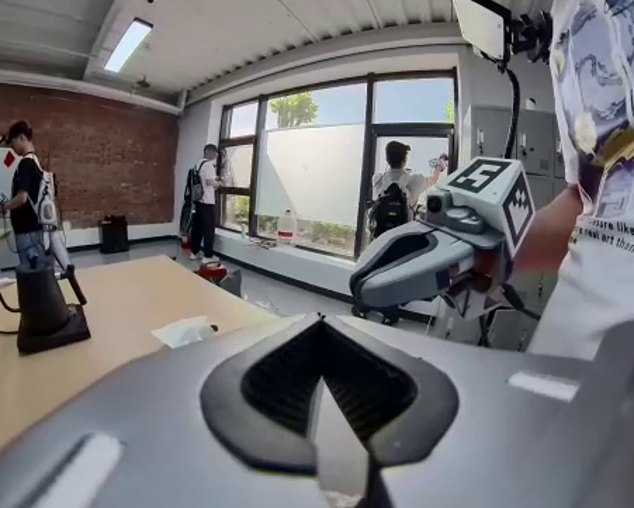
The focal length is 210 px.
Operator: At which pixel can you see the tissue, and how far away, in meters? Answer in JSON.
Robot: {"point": [182, 334], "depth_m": 0.4}
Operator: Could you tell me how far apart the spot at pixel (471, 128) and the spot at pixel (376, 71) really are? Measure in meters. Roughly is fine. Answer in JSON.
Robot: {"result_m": 1.4}
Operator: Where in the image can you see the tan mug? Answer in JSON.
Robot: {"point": null}
